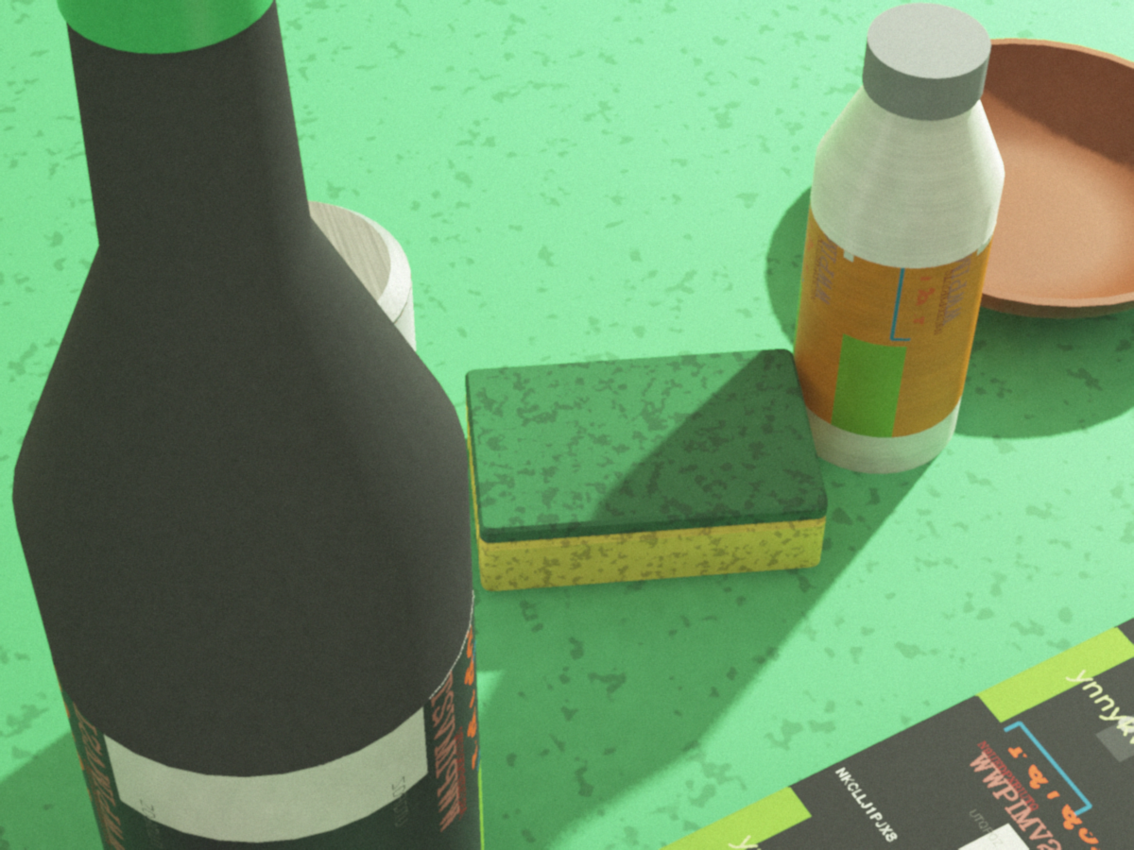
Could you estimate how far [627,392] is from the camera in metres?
0.605

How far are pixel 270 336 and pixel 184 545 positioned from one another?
0.036m

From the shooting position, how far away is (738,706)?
0.567m

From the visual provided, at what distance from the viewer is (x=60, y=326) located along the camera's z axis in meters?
0.659

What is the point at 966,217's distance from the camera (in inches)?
21.89

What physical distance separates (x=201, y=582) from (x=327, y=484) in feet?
0.081

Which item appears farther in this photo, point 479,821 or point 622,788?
point 622,788

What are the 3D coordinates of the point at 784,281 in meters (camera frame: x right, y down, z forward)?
(0.066, -0.043, 0.674)

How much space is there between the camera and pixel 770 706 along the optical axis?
1.861ft

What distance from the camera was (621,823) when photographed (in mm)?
543

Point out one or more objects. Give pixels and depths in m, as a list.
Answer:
- bottle (899, 244): 0.558 m

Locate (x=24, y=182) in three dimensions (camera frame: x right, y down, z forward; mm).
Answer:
(-172, -77, 703)

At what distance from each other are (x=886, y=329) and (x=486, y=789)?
6.21 inches

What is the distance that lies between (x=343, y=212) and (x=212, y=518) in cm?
16.8

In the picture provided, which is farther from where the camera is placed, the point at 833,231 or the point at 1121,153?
the point at 1121,153

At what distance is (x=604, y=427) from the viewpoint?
0.596m

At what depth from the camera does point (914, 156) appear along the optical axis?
546 millimetres
